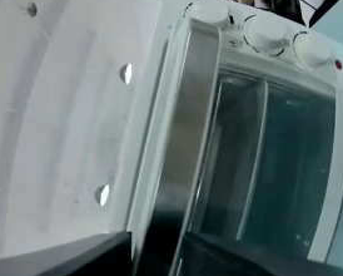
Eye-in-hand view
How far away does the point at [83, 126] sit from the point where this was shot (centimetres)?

511.7 cm.

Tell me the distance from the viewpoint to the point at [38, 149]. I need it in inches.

138.6 in.

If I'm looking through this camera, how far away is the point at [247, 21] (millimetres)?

172 mm.

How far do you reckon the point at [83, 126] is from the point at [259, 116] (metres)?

5.608 m.

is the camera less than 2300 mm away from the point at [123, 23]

No.

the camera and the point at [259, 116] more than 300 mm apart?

No.

